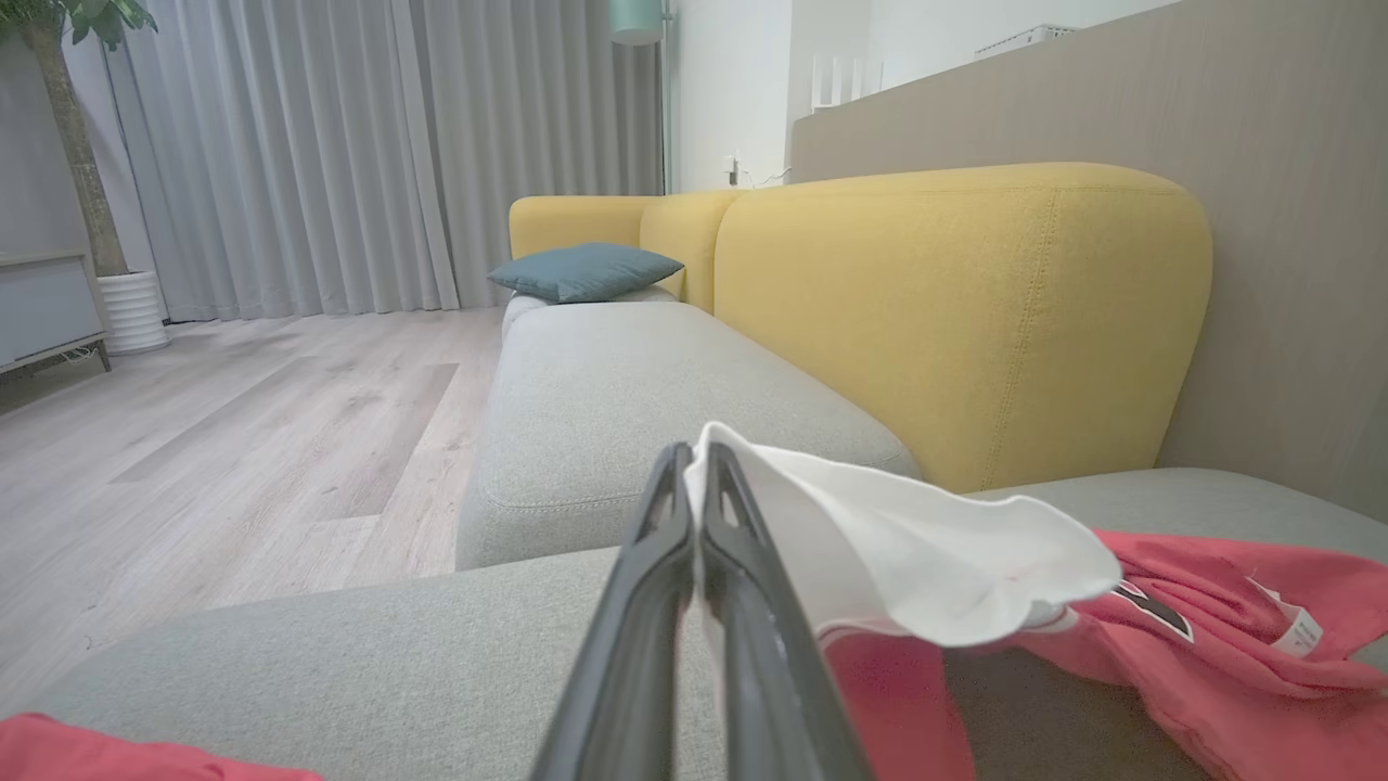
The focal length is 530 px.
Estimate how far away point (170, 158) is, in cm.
277.4
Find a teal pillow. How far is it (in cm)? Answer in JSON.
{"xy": [586, 270], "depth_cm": 162.5}
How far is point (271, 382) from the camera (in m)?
1.981
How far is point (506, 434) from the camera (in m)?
0.685
